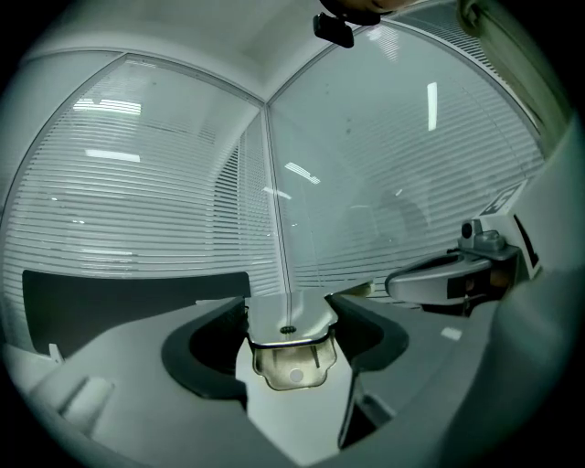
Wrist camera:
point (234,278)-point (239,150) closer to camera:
Point (234,278).
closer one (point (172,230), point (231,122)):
Point (172,230).
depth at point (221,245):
486 millimeters.
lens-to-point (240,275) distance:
476 millimeters.
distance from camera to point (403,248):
358 millimeters.
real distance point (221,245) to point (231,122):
708 millimeters.
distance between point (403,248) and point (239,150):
836 millimeters.
